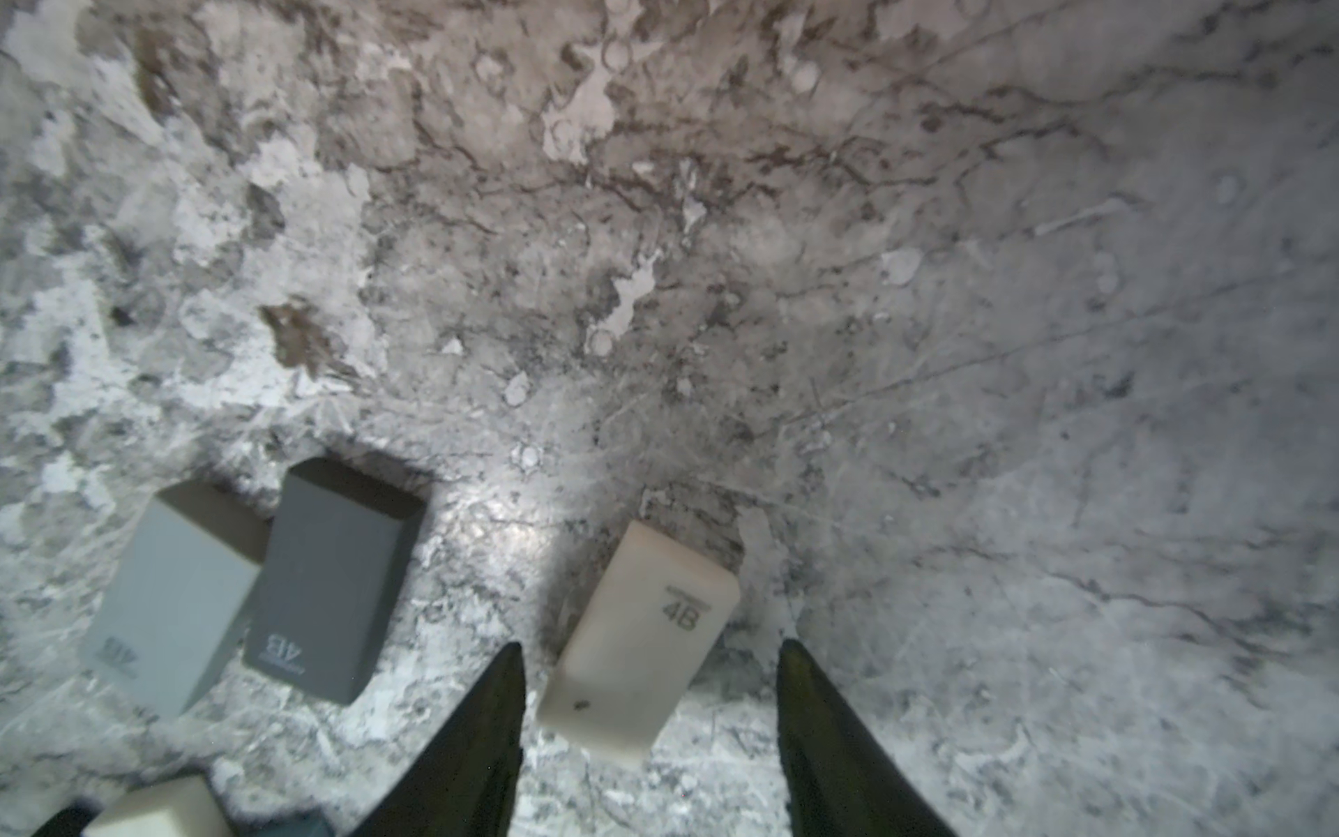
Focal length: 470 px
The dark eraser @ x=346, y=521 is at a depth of 9.1 centimeters.
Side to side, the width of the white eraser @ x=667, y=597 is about 2.5 centimeters.
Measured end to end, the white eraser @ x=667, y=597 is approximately 4.6 centimeters.
